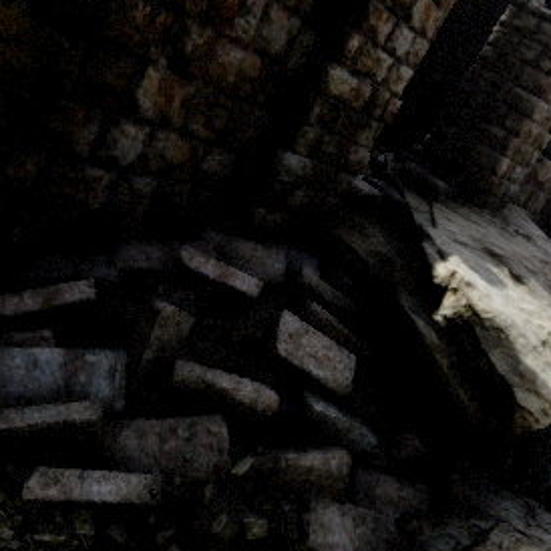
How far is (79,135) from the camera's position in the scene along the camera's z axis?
17.4 ft

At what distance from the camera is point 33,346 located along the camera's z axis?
4749mm

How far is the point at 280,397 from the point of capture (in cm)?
547

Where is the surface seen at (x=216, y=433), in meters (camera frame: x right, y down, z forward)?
(-0.42, 1.15, 4.74)

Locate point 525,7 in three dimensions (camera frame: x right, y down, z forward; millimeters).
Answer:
(3884, -4143, 9676)

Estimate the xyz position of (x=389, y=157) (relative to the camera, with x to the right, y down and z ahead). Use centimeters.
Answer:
(207, -211, 1143)

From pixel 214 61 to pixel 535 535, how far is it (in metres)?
4.96

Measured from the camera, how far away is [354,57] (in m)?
6.34

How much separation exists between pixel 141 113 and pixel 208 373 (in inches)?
90.0

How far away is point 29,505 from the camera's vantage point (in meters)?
3.97

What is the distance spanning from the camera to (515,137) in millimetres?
9725

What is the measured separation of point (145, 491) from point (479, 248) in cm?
572

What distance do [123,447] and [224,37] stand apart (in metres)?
3.48

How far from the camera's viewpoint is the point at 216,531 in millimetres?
4123

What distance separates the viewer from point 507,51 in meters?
9.83

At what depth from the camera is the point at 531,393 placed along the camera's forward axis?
5451mm
